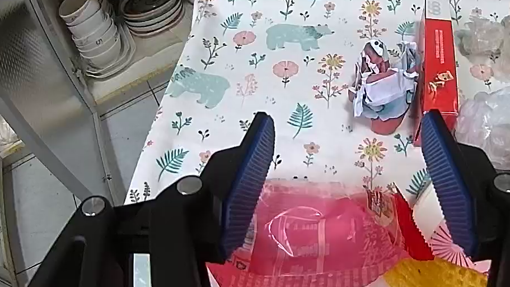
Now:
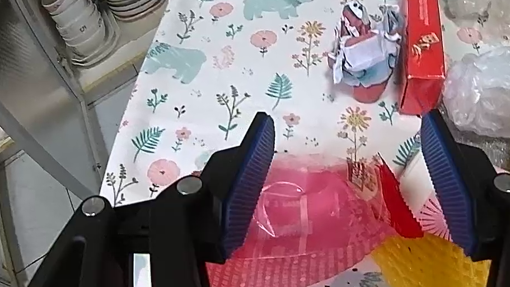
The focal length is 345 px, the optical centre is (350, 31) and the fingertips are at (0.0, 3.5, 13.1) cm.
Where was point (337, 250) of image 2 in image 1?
[352, 270]
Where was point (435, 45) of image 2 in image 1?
[450, 82]
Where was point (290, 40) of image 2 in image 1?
[311, 71]
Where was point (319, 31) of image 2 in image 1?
[339, 64]
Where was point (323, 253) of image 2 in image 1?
[339, 273]
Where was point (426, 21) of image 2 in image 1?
[442, 59]
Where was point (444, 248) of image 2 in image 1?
[452, 271]
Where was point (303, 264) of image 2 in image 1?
[320, 282]
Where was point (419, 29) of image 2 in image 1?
[435, 68]
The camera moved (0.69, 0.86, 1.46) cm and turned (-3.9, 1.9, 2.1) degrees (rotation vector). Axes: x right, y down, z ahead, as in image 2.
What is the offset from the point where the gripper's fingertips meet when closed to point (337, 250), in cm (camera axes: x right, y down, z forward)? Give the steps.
Match in image 1: (352, 270)
Lens distortion: too large to triangulate
Depth ~ 14.7 cm
Right of the camera ~ -0.7 cm
Down from the camera ~ 10.9 cm
From the fingertips = (right, down, depth) - fingertips = (-0.7, 10.9, 14.7) - (0.0, 3.5, 13.1) = (-0.7, 7.4, 1.6) cm
Between the fingers? no
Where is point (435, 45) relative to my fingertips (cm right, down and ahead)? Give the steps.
Match in image 1: (450, 82)
Lens distortion: too large to triangulate
Depth ~ 22.4 cm
Right of the camera = (x - centre x) * depth / focal length = (435 - 350) * 22.4 / 345 = 5.5 cm
Down from the camera = (y - centre y) * depth / focal length = (45 - 31) * 22.4 / 345 = 0.9 cm
From the fingertips = (right, down, depth) - fingertips = (5.5, 0.9, 22.4) - (0.0, 3.5, 13.1) = (5.5, -2.6, 9.3) cm
Between the fingers? no
